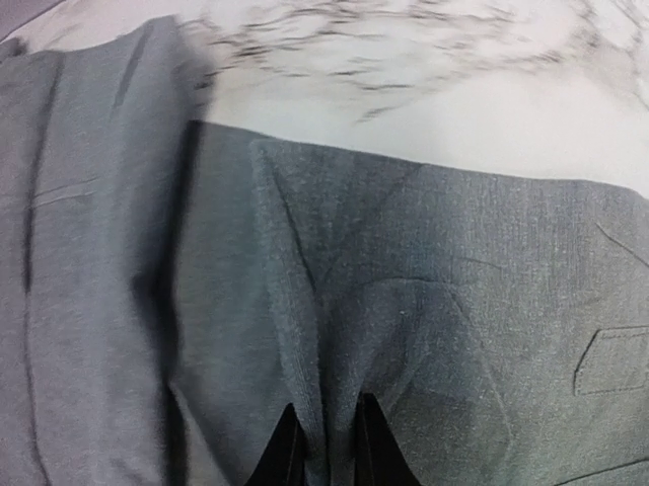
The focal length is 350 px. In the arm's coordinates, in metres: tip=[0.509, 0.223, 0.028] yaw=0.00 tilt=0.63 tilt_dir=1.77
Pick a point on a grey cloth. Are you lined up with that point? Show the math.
Grey cloth: at (93, 122)
Where the gripper would land, going straight down: (324, 406)
Offset right in the picture ≈ -0.109 m
Offset up in the picture ≈ 0.115 m
Picture right, in the arm's axes = (cos(yaw), sin(yaw)) = (cos(0.00), sin(0.00)) = (1.000, 0.000)
Picture up, in the arm's axes = (-sin(yaw), cos(yaw)) = (0.000, 1.000)
Move = offset right × picture right + offset up × picture up = -0.109 × (1.000, 0.000) + 0.115 × (0.000, 1.000) = (-0.109, 0.115) m
Goal = tip + move = (0.509, 0.223) + (-0.109, 0.115) = (0.400, 0.338) m
Length of the move = √((-0.109)² + 0.115²) = 0.158 m
Lined up (within 0.02 m)? 0.158 ≥ 0.02, so no
